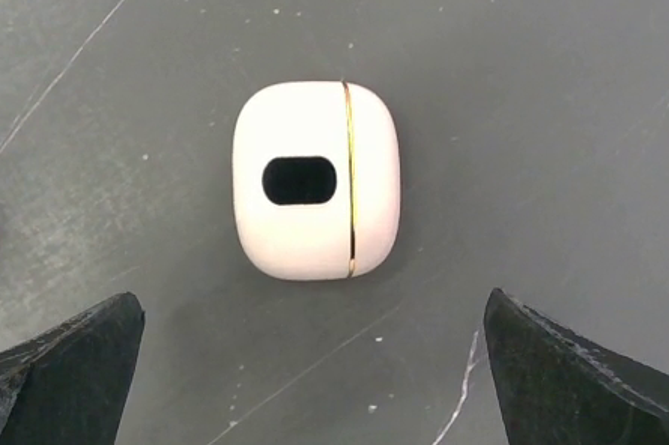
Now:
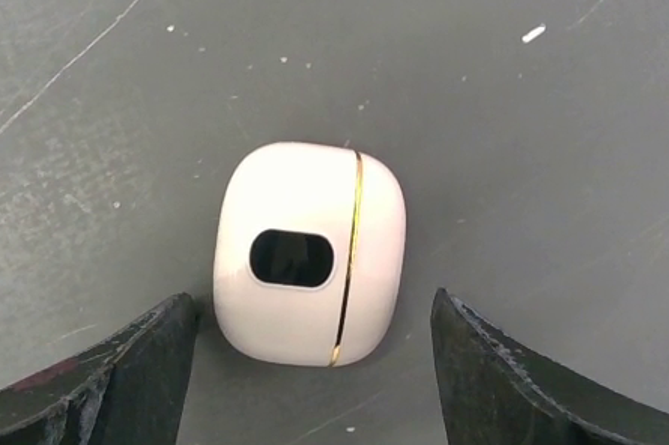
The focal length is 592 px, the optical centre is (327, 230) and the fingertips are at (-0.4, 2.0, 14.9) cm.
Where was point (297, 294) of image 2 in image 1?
[309, 212]
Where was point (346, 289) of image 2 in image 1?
[352, 203]
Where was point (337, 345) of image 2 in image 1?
[352, 257]
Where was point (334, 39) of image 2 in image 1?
out of view
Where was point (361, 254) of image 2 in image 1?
[360, 169]
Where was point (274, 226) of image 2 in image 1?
[280, 154]
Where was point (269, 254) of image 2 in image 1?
[279, 179]
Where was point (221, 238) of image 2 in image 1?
[236, 173]
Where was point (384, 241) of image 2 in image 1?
[378, 155]
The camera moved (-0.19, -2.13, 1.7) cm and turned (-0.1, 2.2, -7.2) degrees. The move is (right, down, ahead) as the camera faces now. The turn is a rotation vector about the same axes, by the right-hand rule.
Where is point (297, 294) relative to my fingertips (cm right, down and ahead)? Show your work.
In image 1: (309, 212)
Lens distortion: small
With the camera's turn undone = (309, 212) rotated by (0.1, -2.2, 7.2) degrees = (289, 207)
Disparity in y = 207 - 294 = -87 px
Pixels from centre = 207 - 230 = -23 px
Depth = (focal length * move down - pixels from centre * move ahead) / disparity = (592 * (-2.13) - (-23) * 1.7) / (-87) = (-1260.96 - (-39.1)) / (-87) = -1221.86 / (-87) = 14.0 cm
Right of the camera = (x - centre x) * depth / focal length = (297 - 327) * 14.0 / 592 = -0.7 cm
Down from the camera = (y - centre y) * depth / focal length = (294 - 230) * 14.0 / 592 = 1.5 cm
From the fingertips = (right, down, depth) - fingertips = (-0.7, 1.5, 14.0) - (-0.4, 2.0, 14.9) = (-0.3, -0.5, -0.9) cm
Is that point where the fingertips would close? maybe
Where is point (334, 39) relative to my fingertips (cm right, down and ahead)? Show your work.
In image 1: out of view, so can't triangulate
Depth: about 15.5 cm
Right of the camera = (x - centre x) * depth / focal length = (334 - 327) * 15.5 / 592 = 0.2 cm
Down from the camera = (y - centre y) * depth / focal length = (39 - 230) * 15.5 / 592 = -5.0 cm
From the fingertips = (right, down, depth) - fingertips = (0.2, -5.0, 15.5) - (-0.4, 2.0, 14.9) = (0.6, -7.0, 0.6) cm
Is that point where the fingertips would close? no
